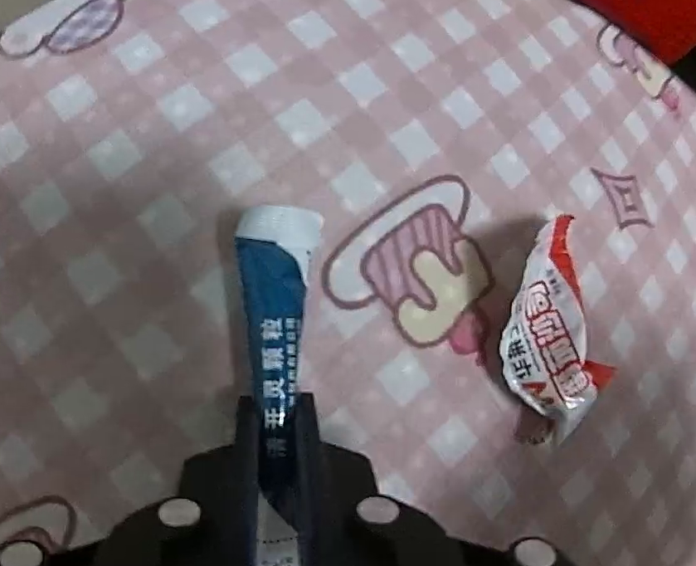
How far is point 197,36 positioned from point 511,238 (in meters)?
0.11

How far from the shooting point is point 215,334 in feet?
0.41

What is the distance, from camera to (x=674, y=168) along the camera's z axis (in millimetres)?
184

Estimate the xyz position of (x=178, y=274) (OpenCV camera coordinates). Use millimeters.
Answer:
(-43, -2, 125)

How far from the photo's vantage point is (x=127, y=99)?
127 mm

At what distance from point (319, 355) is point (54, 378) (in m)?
0.07

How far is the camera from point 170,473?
0.12 meters

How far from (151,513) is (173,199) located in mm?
83

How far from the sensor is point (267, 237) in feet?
0.38

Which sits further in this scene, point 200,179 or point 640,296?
point 640,296

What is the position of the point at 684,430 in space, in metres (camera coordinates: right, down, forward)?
(0.139, 0.058, 0.168)

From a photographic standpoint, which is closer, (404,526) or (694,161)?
(404,526)

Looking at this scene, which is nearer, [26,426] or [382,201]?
[26,426]

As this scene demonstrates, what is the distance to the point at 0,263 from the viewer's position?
0.368ft

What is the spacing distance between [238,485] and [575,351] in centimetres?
10.2

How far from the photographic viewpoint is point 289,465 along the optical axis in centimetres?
11.1

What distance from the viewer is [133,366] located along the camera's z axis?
11.9 cm

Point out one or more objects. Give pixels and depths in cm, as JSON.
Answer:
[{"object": "pink checked tablecloth", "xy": [17, 226], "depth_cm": 11.5}]
